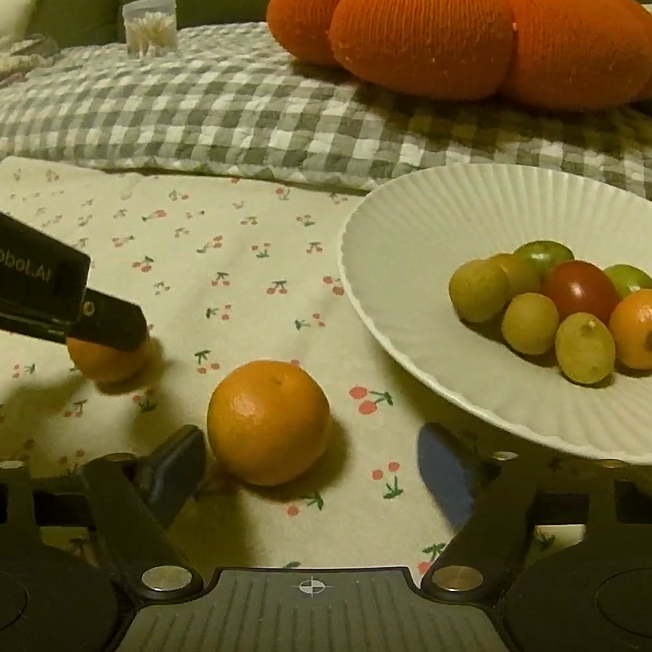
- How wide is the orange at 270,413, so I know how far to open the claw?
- About 4.1 centimetres.
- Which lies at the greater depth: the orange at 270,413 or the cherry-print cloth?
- The cherry-print cloth.
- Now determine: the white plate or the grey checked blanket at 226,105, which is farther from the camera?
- The grey checked blanket.
